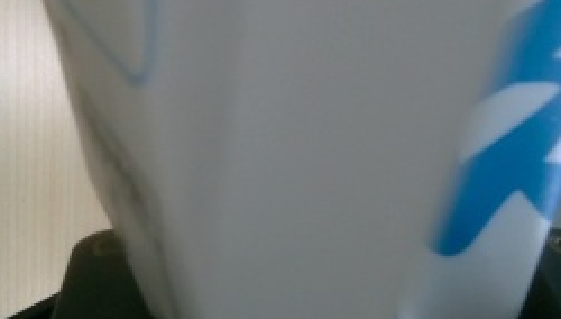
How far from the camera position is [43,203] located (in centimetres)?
27.5

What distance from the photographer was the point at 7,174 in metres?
0.234

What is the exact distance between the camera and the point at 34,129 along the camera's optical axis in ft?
0.841

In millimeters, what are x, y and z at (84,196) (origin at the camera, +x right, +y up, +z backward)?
(-136, -25, -334)

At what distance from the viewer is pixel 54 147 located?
282 mm

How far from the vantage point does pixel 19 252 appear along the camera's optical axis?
9.95 inches

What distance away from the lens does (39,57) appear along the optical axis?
252 millimetres

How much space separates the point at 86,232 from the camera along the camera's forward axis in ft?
1.131

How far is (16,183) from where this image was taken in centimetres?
24.3

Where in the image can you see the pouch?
(330,106)
